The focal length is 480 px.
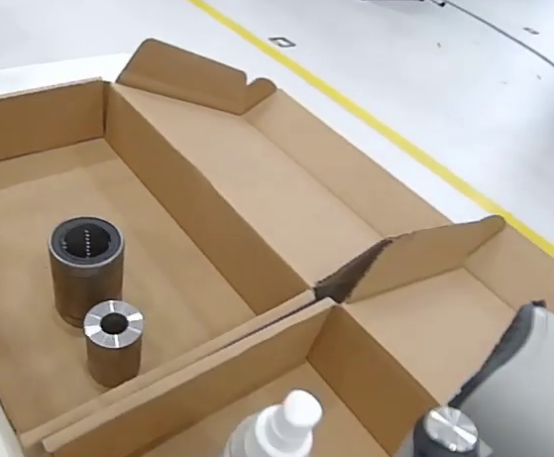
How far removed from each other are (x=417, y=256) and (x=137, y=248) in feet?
0.76

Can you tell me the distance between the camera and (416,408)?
0.30 m

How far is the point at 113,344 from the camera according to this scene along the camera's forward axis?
0.920 feet

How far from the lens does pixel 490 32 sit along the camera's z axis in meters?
3.44

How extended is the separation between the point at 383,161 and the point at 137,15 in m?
1.42

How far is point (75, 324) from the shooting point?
332mm

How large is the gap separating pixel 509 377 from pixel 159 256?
1.151 ft

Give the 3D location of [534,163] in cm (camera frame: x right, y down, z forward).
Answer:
(106.9, -27.0, 212.8)

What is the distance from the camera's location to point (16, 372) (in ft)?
0.97

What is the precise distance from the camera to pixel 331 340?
343 mm

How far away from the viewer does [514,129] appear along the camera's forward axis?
92.04 inches

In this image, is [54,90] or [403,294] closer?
[403,294]

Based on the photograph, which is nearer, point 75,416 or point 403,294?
point 75,416

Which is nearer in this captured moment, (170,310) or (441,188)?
(170,310)

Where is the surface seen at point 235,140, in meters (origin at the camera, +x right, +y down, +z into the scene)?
(-0.047, -0.096, 0.528)

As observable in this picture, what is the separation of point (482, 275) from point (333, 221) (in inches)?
5.79

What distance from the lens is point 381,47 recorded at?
2.74 m
